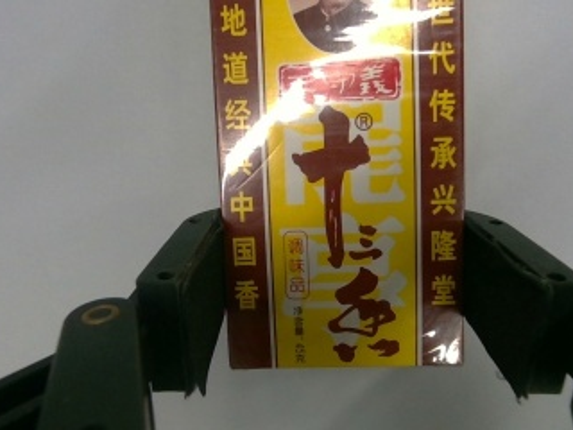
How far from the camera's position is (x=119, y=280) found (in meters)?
0.12

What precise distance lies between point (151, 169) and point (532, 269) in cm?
10.4

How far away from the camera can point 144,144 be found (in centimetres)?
12.1

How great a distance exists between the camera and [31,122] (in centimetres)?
12.3

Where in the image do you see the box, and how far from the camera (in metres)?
(341, 180), 0.084 metres

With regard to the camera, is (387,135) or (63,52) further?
(63,52)

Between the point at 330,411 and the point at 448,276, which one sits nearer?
the point at 448,276

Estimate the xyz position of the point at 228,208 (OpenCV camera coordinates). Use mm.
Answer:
(-13, -1, 87)

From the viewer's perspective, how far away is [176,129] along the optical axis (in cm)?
11.9

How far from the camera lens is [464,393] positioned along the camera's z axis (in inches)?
4.67

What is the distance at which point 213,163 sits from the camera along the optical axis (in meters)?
0.12

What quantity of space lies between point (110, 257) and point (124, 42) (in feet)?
0.22

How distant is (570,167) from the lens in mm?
109

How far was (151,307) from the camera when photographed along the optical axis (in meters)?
0.07

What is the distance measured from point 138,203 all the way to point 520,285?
0.10 metres

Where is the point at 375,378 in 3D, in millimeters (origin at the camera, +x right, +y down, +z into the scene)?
(28, 52, 121)

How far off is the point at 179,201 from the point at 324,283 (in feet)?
0.19
